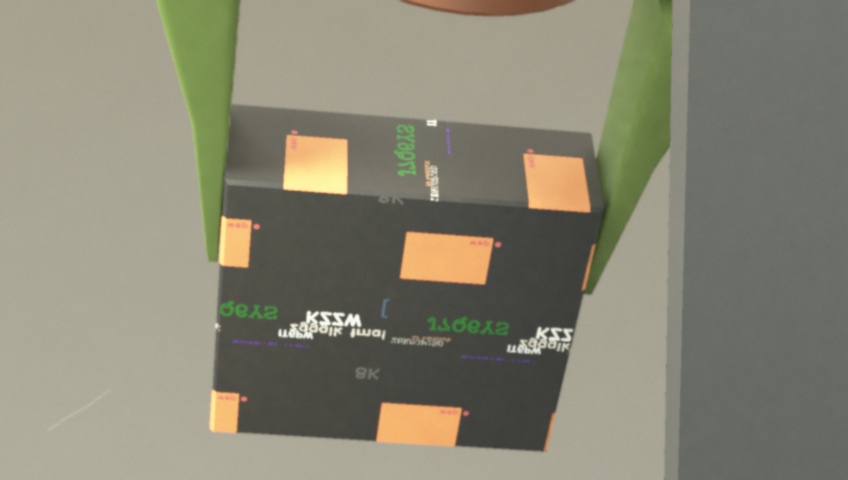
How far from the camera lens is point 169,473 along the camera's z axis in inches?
25.70

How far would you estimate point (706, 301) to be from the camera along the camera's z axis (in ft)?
0.75

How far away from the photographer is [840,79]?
0.21 m

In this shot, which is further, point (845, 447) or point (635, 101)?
point (635, 101)

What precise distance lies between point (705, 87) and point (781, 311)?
1.59 inches

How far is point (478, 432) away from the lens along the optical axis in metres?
0.41

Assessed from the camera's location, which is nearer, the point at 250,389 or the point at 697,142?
the point at 697,142

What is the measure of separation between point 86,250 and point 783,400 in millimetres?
549

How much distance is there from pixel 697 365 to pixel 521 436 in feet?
0.57

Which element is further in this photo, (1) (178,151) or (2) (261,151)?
(1) (178,151)

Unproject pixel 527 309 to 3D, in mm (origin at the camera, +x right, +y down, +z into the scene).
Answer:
(23, 15, 382)

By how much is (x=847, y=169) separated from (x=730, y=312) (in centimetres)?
2.6

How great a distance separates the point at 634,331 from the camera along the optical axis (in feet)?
2.27

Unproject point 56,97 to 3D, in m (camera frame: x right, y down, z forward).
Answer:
(-0.179, -0.069, 0.845)

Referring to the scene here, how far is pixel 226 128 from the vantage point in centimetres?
35.1

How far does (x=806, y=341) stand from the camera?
237 millimetres

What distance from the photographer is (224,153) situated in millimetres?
356
